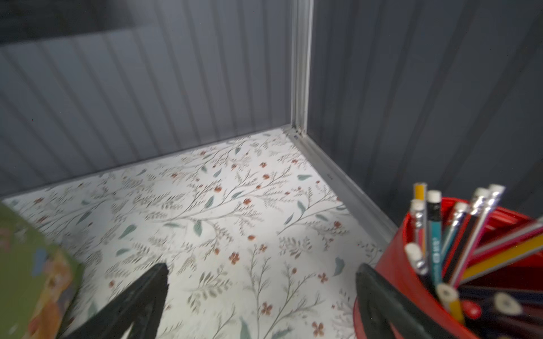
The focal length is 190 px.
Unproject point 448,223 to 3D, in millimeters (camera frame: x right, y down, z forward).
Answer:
(151, 44, 153)

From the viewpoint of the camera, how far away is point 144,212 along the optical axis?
0.38 metres

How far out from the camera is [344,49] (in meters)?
0.37

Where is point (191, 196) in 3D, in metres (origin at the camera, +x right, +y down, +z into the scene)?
(-0.146, 0.062, 0.397)

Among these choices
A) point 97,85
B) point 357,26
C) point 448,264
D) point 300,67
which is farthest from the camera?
point 300,67

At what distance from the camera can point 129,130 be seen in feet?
1.62

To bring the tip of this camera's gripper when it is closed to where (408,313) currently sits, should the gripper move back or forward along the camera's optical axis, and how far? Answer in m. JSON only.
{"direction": "back", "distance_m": 0.032}

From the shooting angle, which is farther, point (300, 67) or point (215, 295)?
point (300, 67)

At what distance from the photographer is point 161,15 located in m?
0.39

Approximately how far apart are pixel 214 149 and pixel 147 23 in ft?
0.94

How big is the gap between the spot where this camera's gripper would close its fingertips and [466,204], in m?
0.17

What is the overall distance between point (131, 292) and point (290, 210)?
0.29 meters

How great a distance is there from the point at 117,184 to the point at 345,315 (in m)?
0.51

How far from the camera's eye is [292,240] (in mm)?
304

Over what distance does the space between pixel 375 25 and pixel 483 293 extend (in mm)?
327

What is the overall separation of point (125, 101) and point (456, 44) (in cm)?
59.1

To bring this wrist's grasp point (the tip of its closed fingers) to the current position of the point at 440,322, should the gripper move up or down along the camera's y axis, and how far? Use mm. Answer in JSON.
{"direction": "down", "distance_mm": 28}

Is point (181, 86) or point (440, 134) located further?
point (181, 86)

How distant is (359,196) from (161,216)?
1.303 ft

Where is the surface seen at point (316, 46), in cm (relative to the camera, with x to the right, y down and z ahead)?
(13.1, -26.5, 45.5)

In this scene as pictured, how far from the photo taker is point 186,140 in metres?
0.56

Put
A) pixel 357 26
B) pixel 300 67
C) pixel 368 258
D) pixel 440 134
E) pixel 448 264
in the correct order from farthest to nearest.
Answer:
pixel 300 67, pixel 357 26, pixel 368 258, pixel 440 134, pixel 448 264

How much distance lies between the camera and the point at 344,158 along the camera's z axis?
455 mm

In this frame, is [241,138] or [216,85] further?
[241,138]

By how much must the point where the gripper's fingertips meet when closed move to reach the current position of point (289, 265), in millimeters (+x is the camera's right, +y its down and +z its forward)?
(41, 86, 181)

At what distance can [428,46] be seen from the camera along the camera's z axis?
0.23m

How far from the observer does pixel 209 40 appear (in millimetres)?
440
